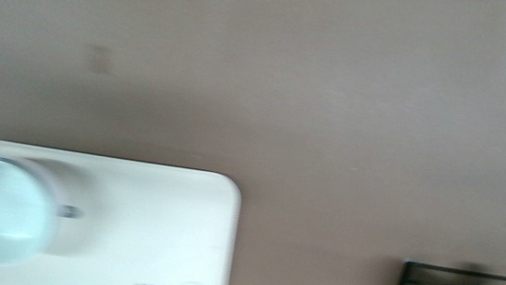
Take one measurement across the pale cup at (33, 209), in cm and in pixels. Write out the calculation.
Physical span ≈ 10.7 cm
Edge pixels: (33, 162), (33, 257)
Span in the image = 257 − 162 = 95 px
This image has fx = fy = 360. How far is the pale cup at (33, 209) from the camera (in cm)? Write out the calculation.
Depth = focal length × physical span ÷ span in the image = 360 × 10.7 ÷ 95 = 40.5 cm
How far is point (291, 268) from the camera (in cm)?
49.9
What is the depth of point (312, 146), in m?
0.458
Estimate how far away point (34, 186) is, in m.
0.393
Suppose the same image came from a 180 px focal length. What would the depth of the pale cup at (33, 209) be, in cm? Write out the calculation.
Depth = focal length × physical span ÷ span in the image = 180 × 10.7 ÷ 95 = 20.3 cm
